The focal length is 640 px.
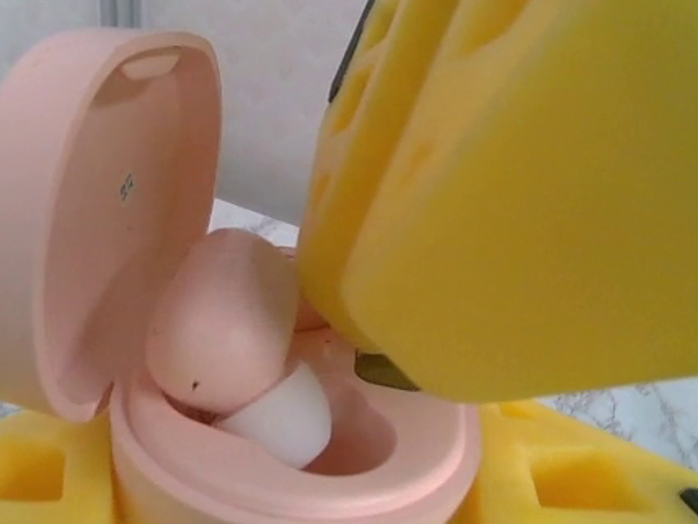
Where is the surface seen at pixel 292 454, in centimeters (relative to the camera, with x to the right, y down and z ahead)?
(-0.7, 2.3, 7.7)

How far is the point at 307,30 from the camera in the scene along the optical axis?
0.681 meters

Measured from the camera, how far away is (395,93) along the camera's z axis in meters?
0.075

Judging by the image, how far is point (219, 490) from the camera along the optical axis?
0.067 m

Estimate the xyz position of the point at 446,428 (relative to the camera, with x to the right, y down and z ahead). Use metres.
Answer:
(0.011, 0.020, 0.079)

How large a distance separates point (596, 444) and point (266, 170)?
73.3cm

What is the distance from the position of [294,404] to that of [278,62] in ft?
2.237

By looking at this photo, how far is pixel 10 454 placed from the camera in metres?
0.077

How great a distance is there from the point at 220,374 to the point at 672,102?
2.15 inches

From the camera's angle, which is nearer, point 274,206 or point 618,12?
point 618,12

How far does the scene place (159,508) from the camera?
0.069 m

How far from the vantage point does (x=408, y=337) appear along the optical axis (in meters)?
0.052

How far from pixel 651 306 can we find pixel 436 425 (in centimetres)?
4.0

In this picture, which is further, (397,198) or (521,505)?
(521,505)

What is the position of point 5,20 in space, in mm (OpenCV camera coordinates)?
(-334, -234, 578)

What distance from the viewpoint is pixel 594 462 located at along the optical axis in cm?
8.4

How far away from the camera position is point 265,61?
0.715 meters

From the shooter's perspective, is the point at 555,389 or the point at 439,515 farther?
the point at 439,515

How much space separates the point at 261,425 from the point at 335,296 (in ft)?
0.058

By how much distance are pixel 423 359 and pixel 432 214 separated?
14 millimetres

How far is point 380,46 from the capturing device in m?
0.081

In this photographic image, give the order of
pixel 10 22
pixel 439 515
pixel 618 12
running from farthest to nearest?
pixel 10 22, pixel 439 515, pixel 618 12

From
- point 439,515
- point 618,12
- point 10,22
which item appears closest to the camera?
point 618,12
